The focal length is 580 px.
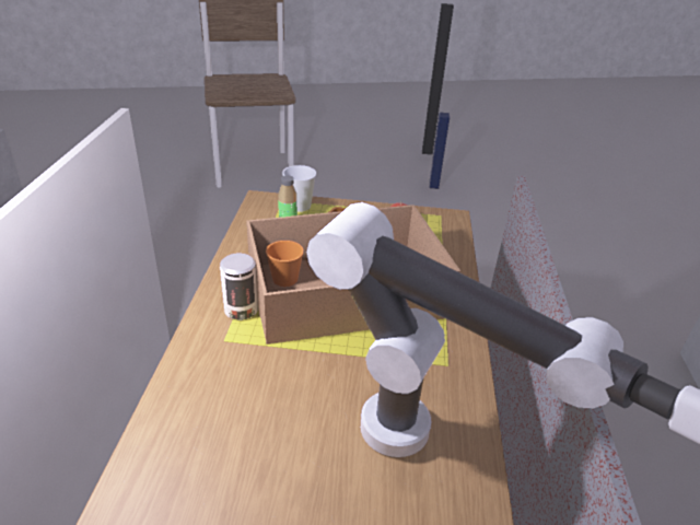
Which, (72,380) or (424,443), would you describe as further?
(72,380)

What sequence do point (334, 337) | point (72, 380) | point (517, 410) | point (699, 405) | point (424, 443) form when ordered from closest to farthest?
point (699, 405) → point (424, 443) → point (334, 337) → point (517, 410) → point (72, 380)

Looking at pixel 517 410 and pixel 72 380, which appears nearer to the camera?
pixel 517 410

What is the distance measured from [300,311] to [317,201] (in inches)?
21.60

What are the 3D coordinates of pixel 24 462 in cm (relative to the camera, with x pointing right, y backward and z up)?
(-67.0, -118.5, -41.1)

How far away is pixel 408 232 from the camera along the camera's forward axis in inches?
53.14

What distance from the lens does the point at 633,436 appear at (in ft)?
5.95

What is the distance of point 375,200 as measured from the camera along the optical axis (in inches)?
117.12

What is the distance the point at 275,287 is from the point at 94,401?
2.036 ft

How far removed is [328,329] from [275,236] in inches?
10.57

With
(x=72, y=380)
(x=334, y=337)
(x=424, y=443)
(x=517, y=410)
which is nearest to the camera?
(x=424, y=443)

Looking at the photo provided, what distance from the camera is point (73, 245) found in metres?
1.29

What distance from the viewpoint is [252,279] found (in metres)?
1.10

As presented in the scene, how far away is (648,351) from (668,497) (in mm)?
632

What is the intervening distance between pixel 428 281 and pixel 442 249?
42.1 cm

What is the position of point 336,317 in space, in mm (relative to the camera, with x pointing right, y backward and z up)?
(-26, -1098, -105)

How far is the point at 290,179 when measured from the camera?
1343 mm

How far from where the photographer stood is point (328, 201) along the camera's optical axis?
1.55m

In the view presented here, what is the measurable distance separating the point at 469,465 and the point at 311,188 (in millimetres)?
816

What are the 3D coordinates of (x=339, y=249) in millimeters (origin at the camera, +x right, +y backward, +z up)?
(-13, -746, 16)

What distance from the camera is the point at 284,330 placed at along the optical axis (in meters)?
1.08

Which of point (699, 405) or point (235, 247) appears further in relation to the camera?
point (235, 247)

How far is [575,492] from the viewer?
88.2 centimetres
